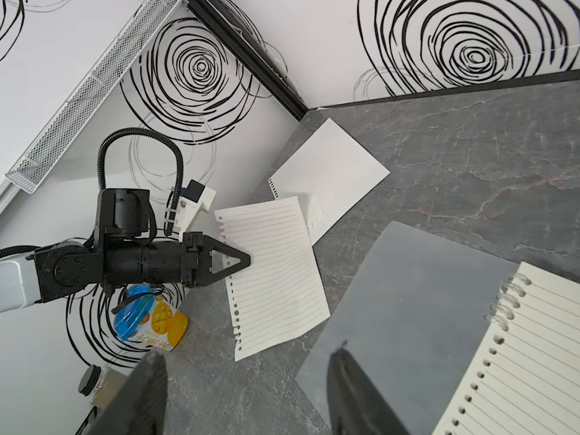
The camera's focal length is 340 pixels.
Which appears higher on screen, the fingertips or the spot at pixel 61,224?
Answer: The spot at pixel 61,224
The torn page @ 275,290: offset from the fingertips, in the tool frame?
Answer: 4 centimetres to the right, 28 centimetres down, 31 centimetres forward
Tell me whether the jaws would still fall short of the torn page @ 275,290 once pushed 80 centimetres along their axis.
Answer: No
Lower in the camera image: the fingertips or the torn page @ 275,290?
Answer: The fingertips
